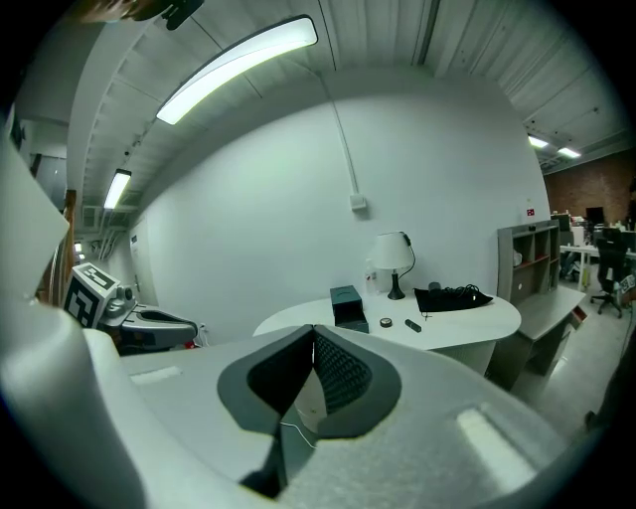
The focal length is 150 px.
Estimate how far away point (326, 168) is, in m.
0.912
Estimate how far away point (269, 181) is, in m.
1.016
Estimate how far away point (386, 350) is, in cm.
6.6
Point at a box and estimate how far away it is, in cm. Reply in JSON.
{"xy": [347, 307], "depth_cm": 71.0}
